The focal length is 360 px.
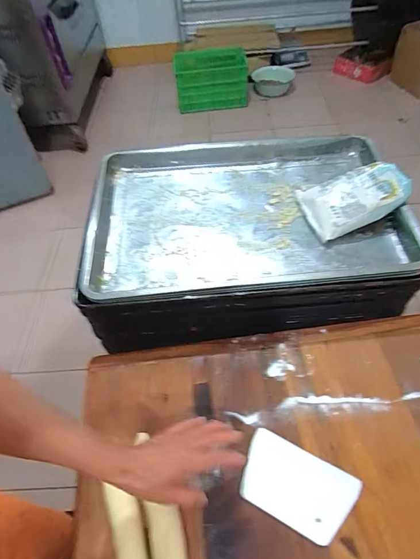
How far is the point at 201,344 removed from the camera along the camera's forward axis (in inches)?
25.01

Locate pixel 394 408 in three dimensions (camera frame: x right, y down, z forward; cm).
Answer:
(28.6, 20.1, 54.0)

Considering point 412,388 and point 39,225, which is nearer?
point 412,388

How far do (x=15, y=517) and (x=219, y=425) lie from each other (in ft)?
1.11

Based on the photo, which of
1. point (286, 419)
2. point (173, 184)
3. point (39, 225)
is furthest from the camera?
point (39, 225)

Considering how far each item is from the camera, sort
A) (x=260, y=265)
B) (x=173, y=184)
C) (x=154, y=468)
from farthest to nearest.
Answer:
(x=173, y=184), (x=260, y=265), (x=154, y=468)

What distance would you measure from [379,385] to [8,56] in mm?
2793

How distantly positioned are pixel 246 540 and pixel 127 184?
701mm

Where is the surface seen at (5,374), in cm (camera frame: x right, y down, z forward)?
(-19.4, 9.1, 33.8)

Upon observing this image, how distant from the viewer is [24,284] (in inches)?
81.27

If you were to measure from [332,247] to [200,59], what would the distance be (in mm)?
2248

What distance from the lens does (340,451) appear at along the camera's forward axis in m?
0.50

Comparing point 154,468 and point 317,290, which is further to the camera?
point 317,290

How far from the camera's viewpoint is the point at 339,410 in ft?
1.78

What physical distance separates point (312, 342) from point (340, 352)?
0.05 meters

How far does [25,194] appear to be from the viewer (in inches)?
81.73

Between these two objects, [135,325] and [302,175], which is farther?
[302,175]

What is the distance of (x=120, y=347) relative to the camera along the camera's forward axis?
66.0 centimetres

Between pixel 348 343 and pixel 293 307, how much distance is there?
0.11m

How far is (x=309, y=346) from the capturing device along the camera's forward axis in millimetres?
614

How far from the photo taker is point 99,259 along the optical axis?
2.272 feet

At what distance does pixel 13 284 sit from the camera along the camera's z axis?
6.740ft

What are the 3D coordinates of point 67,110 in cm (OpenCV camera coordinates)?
(-90.1, -106.4, 234.9)
